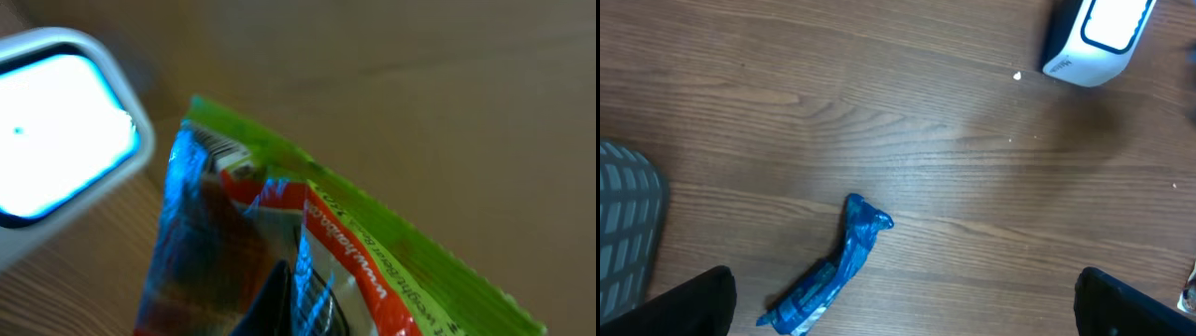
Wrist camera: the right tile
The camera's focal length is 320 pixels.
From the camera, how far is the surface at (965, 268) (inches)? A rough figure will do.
Looks like 16 inches.

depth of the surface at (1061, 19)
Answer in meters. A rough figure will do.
The surface at (1061, 19) sits about 0.43 meters away.

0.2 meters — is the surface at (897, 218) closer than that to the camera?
No.

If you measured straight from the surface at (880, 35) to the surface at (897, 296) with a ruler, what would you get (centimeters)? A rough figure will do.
It comes to 33 centimeters.

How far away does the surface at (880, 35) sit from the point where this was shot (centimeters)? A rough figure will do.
41 centimeters.

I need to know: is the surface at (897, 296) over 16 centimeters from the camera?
Yes.

